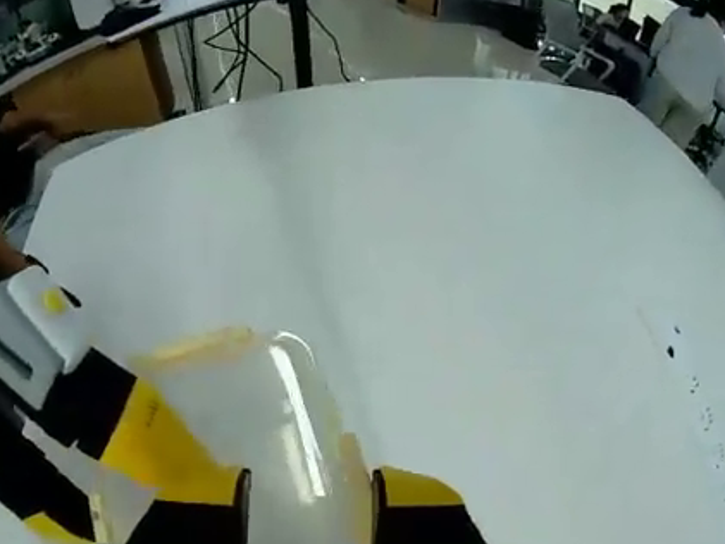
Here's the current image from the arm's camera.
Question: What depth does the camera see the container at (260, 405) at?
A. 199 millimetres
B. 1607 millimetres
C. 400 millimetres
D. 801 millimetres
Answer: A.

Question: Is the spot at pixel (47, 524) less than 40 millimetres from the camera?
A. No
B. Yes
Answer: A.

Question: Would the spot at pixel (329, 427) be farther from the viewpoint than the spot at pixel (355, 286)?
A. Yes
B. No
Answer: B.

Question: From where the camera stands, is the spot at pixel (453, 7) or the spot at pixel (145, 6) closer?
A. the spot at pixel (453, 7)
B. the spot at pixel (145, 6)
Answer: B.

